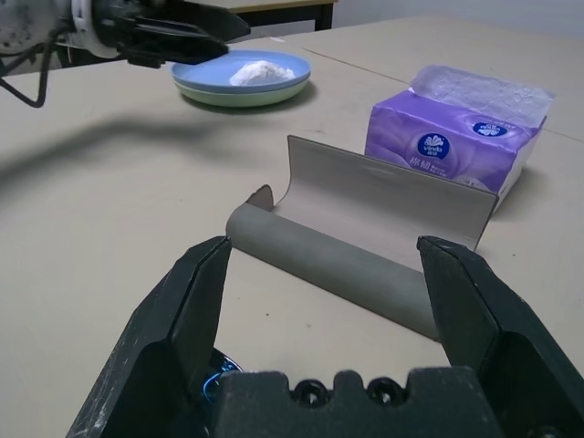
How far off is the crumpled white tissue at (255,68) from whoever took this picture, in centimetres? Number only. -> 44.3
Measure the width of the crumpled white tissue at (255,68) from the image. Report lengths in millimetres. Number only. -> 30
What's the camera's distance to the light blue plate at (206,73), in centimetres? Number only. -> 54.0
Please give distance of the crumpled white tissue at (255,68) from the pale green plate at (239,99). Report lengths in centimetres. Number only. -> 4.5
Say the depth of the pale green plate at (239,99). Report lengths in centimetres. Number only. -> 43.6
